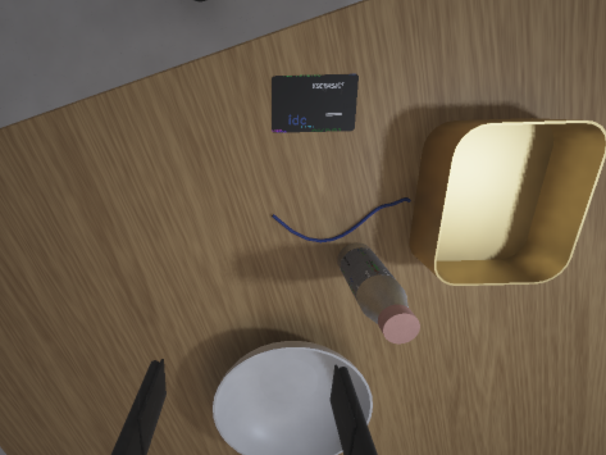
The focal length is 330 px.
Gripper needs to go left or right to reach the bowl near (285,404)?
Right

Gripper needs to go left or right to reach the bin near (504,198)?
Right

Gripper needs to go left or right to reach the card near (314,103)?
Right

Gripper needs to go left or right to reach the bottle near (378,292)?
Right

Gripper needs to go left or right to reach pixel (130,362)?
Left

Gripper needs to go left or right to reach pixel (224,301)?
Left

